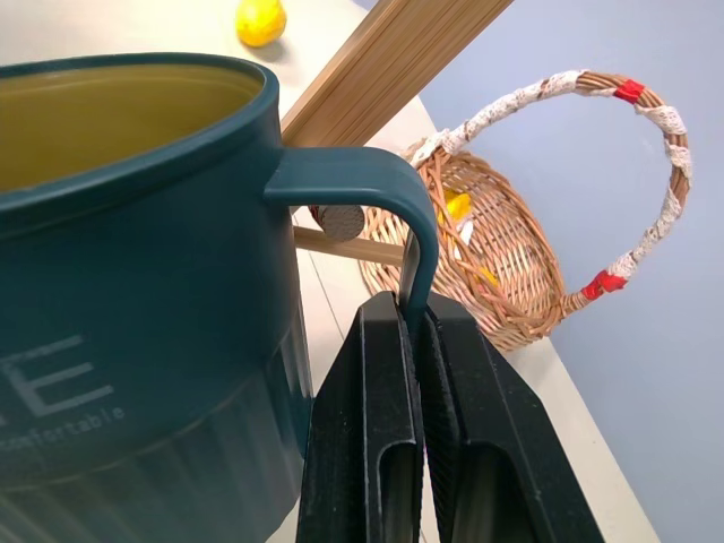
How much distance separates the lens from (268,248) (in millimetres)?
74

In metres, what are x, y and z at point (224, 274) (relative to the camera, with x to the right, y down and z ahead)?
(-0.020, 0.001, 0.069)

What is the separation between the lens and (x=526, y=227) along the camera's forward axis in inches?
16.73

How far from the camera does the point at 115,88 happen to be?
0.343ft

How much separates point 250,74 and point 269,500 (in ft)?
0.318

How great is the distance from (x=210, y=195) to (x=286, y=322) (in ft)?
0.106

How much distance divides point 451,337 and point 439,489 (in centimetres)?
2.4

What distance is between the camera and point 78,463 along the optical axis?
0.070m

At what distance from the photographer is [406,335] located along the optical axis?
0.078 metres

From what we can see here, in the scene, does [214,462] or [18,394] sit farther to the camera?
[214,462]

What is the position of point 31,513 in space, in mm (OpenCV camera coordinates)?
(-57, 43, 78)

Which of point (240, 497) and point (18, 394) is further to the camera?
point (240, 497)

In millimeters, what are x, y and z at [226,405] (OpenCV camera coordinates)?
(-23, 24, 80)

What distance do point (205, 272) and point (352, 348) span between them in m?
0.028

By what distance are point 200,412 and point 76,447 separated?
19 mm

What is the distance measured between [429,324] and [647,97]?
28.9 centimetres

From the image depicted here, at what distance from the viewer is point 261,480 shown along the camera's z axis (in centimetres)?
10.0

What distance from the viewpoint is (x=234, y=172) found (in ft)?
0.208

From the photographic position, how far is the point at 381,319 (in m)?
0.080

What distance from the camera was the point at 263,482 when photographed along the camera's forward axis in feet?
0.331

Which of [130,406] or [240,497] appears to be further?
[240,497]
